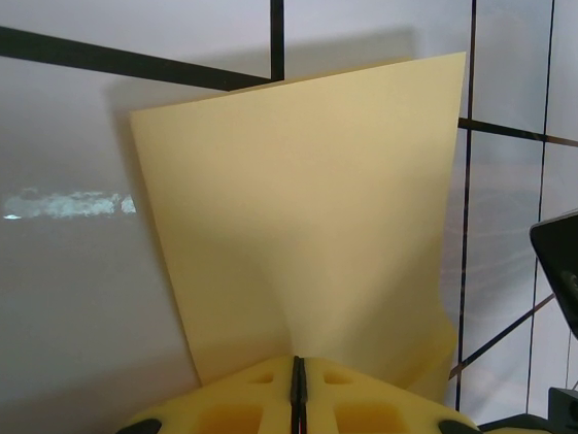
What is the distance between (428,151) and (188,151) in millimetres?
86

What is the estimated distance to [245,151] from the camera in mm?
83

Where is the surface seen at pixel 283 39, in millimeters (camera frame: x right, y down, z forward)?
(-1, -39, 91)

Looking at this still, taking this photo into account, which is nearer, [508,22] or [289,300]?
[289,300]

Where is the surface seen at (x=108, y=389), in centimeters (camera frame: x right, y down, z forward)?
(-3.1, 2.9, 6.9)

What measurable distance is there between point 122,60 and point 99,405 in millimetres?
58

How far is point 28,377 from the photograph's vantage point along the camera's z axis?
0.061m

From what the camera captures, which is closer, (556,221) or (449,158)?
(556,221)

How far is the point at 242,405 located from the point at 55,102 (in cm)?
5.7

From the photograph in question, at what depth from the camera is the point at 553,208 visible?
250 millimetres

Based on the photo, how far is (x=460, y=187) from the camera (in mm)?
156

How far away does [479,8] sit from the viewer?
0.158 metres

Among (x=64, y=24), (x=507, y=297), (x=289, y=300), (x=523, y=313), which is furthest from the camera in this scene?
(x=523, y=313)

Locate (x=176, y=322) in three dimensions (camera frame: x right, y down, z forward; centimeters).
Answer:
(-2.1, 2.0, 7.7)

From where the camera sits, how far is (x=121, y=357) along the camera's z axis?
7.0cm

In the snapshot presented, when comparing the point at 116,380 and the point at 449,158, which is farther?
the point at 449,158

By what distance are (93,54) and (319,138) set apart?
0.051m

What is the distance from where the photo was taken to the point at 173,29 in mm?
73

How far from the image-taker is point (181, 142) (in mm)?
74

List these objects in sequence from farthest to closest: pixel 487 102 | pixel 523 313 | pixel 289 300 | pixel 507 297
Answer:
pixel 523 313
pixel 507 297
pixel 487 102
pixel 289 300

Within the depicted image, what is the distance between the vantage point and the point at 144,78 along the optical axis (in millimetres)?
70

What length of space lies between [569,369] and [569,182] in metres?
0.155

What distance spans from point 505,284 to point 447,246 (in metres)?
0.070
